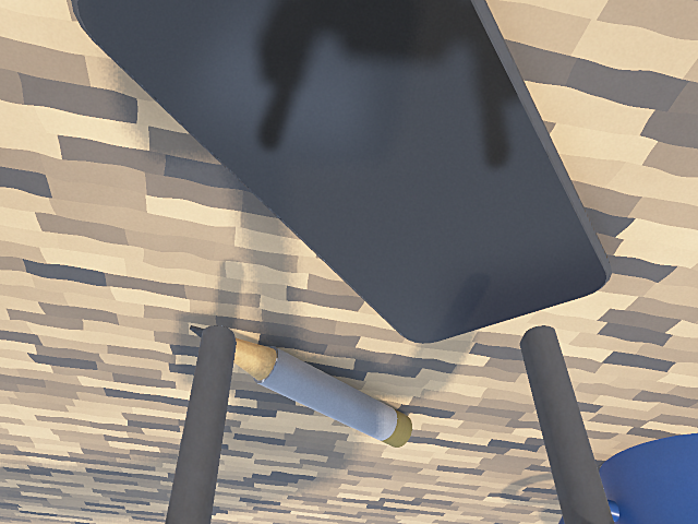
depth to point (12,109) (centimeters): 14.0
viewer distance to the marker at (321,392) (centimeters): 22.3
the marker at (321,392) / the phone at (375,145) distance (centimeters): 12.4
lens-to-point (57,2) distance (centimeters): 11.9
more distant of point (130,381) / the phone at (375,145): point (130,381)
